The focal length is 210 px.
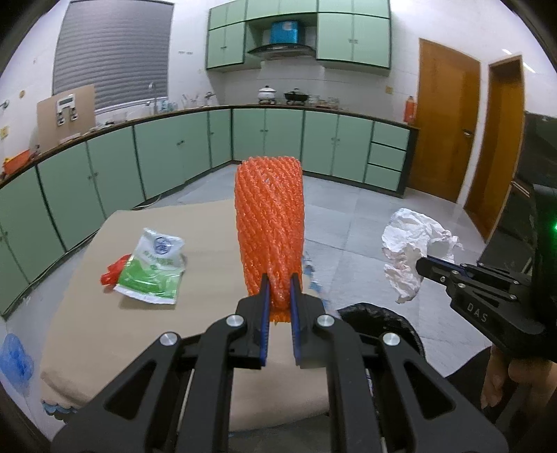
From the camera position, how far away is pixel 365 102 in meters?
2.140

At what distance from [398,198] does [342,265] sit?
1.391 metres

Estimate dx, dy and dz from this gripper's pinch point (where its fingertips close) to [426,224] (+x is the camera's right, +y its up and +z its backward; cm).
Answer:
(16.1, 3.9, -6.5)

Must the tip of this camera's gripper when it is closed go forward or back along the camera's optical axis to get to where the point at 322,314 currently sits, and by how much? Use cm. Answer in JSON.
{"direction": "back", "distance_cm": 4.3}

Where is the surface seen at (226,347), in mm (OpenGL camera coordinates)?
(-19, -41, -64)

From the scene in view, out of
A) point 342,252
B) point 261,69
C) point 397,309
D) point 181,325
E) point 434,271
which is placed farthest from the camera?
point 261,69

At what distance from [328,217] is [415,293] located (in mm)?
1495

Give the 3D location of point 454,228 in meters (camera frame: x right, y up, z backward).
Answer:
(1.730, 0.001, -1.603)

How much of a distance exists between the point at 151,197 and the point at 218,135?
111.7cm

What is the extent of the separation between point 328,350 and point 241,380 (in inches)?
9.06

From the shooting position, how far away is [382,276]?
1.099m

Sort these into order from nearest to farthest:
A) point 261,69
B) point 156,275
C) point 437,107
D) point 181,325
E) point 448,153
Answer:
point 181,325, point 156,275, point 437,107, point 448,153, point 261,69

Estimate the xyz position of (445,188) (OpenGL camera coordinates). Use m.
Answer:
(2.196, 0.534, -2.189)

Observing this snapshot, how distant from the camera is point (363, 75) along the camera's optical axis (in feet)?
6.447

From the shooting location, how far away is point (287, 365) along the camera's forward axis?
24.8cm

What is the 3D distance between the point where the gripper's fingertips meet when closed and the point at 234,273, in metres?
0.279

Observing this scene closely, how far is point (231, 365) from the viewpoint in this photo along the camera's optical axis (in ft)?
0.211

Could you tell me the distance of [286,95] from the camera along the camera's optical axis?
2.169 m

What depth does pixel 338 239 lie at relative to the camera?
139.8cm

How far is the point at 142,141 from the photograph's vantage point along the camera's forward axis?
55.21 inches

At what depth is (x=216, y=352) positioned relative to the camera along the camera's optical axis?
0.061m

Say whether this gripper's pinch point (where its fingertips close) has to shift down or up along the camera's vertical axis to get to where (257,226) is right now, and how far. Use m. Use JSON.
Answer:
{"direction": "up", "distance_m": 0.036}

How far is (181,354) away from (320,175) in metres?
2.420

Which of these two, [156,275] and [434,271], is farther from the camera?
[156,275]

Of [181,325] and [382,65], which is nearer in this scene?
[181,325]

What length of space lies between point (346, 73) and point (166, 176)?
2.373 metres

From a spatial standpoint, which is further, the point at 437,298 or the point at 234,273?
the point at 437,298
